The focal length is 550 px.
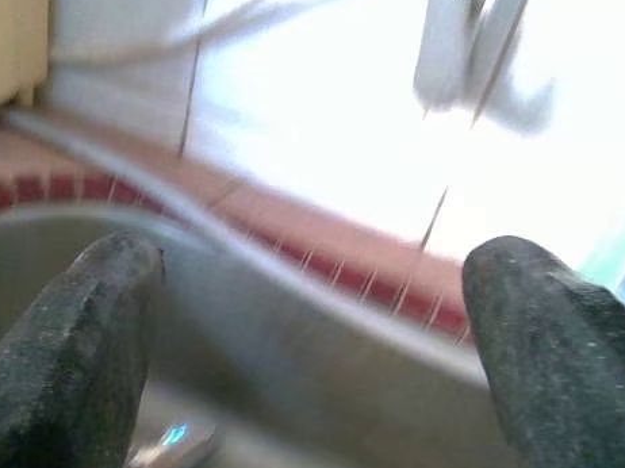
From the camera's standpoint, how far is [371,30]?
34.1 cm

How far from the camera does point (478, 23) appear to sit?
312 mm

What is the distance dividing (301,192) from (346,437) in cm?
16.7

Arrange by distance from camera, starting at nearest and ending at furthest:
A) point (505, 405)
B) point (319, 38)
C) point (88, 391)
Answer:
point (88, 391), point (505, 405), point (319, 38)

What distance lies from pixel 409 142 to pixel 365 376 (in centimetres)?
15.2

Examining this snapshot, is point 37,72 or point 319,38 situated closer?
point 319,38

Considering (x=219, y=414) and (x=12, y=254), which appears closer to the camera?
(x=12, y=254)

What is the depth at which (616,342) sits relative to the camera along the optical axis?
0.069m

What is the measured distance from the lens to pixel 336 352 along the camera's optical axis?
0.311 metres

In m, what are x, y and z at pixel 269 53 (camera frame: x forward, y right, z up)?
(0.362, -0.029, 0.121)

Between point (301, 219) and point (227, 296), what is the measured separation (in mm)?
93

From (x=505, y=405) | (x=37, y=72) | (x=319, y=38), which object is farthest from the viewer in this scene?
(x=37, y=72)

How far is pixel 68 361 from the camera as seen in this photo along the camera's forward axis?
2.34 inches

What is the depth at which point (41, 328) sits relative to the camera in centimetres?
6.3

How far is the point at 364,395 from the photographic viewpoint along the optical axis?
0.316m

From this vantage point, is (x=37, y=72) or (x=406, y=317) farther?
(x=37, y=72)

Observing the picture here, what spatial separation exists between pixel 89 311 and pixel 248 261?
0.824 feet

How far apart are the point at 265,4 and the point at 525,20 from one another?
157 millimetres

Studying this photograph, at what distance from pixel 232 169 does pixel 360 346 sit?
167 millimetres

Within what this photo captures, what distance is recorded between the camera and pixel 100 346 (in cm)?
6.5

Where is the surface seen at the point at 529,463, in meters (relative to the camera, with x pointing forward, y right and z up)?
(0.075, 0.029, -0.031)

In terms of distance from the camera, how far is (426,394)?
30.1 cm

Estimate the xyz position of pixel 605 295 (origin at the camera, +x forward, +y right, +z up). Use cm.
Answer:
(7.7, 4.0, -0.8)
